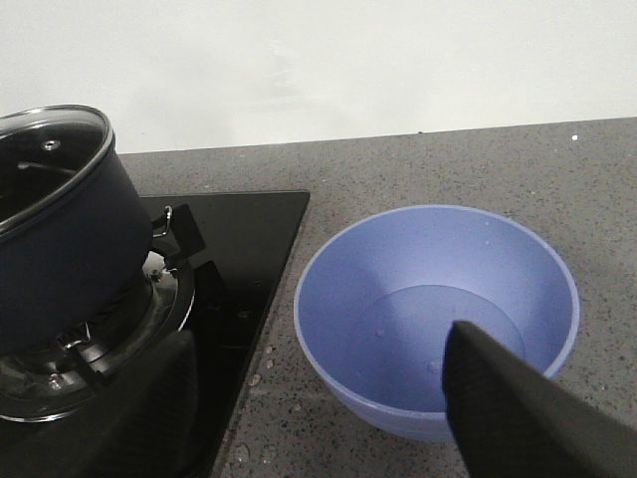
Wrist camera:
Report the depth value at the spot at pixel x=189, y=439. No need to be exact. ~300 mm
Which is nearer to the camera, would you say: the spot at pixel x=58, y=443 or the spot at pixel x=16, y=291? the spot at pixel x=58, y=443
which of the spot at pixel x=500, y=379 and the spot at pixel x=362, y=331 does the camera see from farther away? the spot at pixel x=362, y=331
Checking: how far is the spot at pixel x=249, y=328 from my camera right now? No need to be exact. ~358 mm
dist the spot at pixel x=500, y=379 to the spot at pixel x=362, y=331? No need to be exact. ~242 mm
